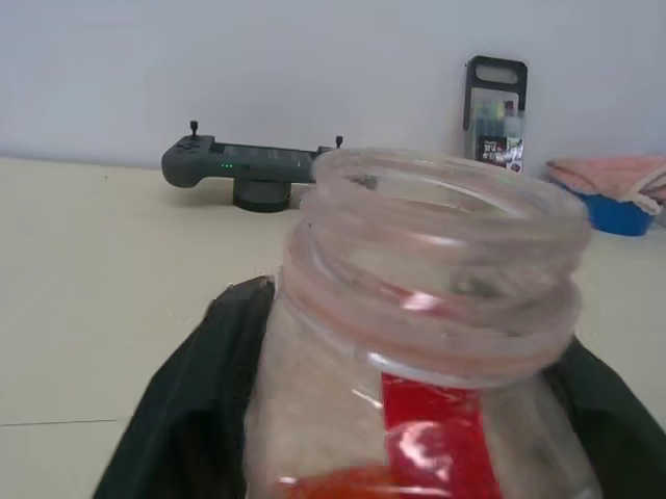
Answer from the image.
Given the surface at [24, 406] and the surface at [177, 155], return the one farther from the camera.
the surface at [177, 155]

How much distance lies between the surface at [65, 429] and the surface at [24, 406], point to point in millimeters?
25 millimeters

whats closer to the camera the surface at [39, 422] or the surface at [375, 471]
the surface at [375, 471]

